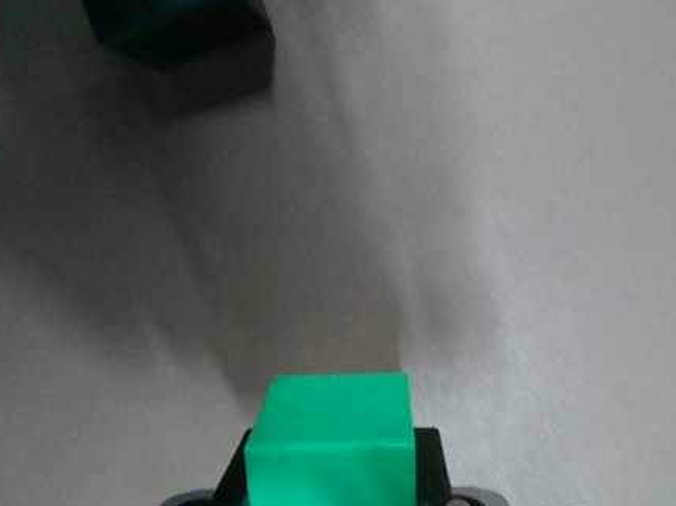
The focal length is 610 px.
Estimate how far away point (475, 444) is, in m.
0.19
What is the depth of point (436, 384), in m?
0.18
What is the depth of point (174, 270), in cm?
17.8
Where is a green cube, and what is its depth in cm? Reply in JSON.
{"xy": [331, 447], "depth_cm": 11.9}
